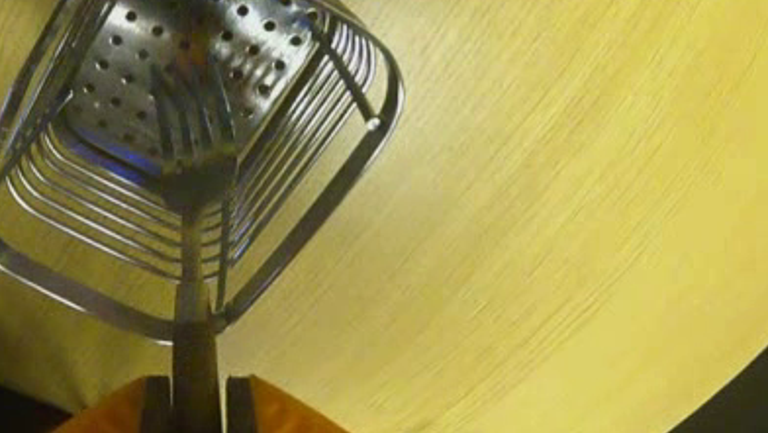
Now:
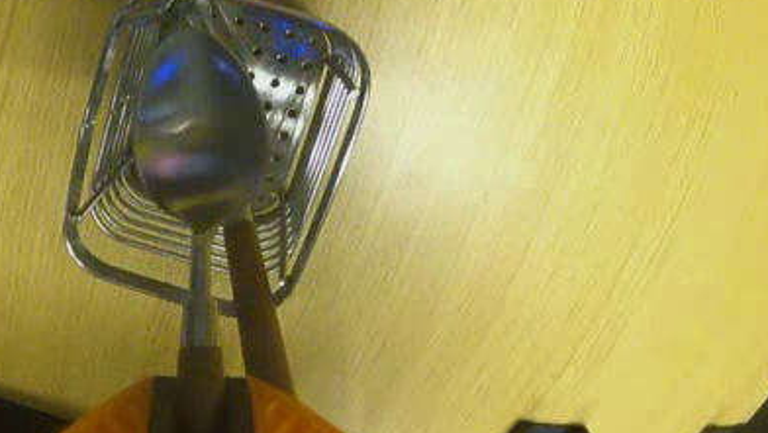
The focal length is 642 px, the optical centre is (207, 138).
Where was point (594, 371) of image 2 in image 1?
[488, 406]
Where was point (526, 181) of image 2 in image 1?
[483, 212]
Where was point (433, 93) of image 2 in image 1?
[425, 99]
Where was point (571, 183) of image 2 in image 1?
[528, 223]
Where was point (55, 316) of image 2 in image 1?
out of view
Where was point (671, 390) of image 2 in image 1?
out of view
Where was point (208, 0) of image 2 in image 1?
out of view
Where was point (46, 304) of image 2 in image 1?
out of view
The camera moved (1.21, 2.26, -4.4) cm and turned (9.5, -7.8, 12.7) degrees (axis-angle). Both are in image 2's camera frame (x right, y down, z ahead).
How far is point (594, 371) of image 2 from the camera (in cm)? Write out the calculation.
Match in image 1: (488, 406)
Lens distortion: too large to triangulate
Estimated depth ≈ 29.6 cm
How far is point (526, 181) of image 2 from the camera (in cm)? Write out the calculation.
Match in image 1: (483, 212)
Lens distortion: too large to triangulate
Estimated depth ≈ 27.5 cm
